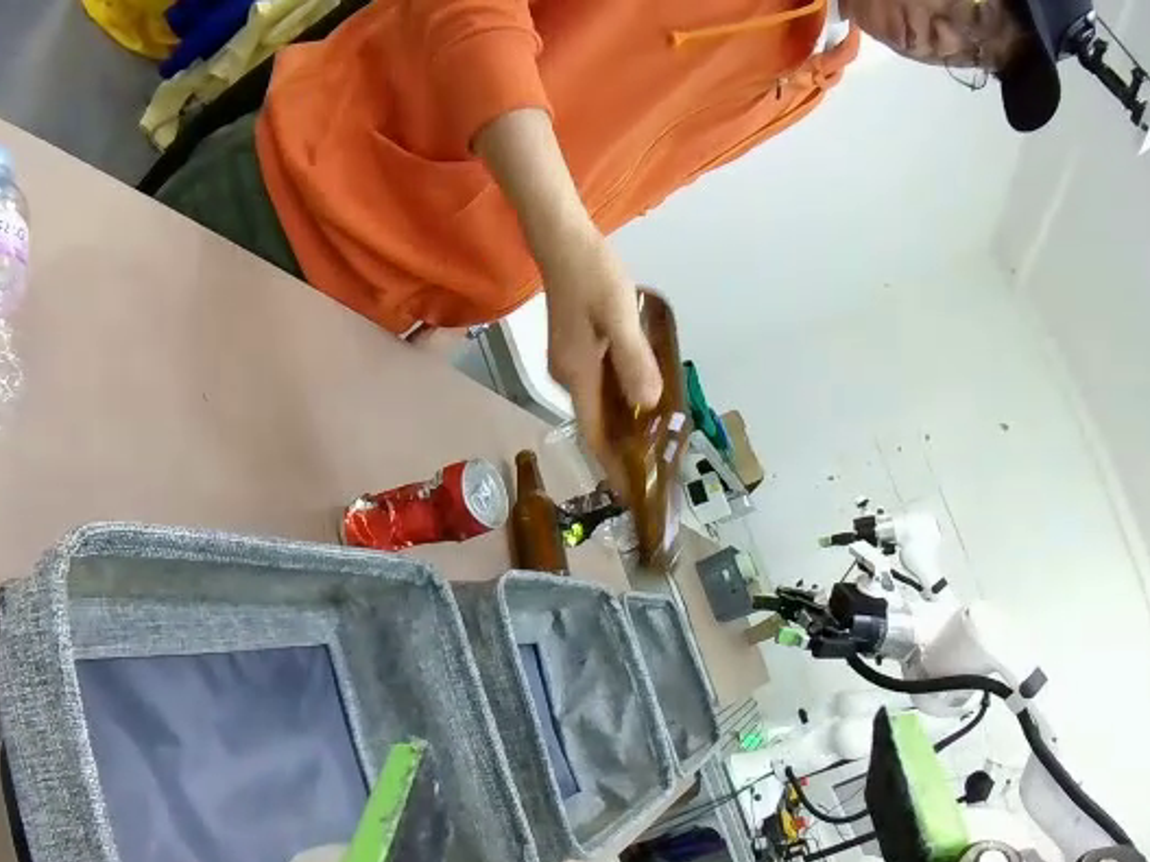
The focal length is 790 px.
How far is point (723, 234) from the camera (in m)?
2.584
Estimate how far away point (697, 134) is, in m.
0.697
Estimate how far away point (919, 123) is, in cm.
221.5
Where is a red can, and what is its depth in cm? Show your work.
Location: (430, 509)
Opposite edges: (344, 536), (504, 488)
Size in the image = sqrt((504 - 344)^2 + (536 - 488)^2) = 167 px
Real size: about 12.6 cm
Distance from the camera = focal length * real size / size in the image = 790 * 12.6 / 167 = 59.6 cm
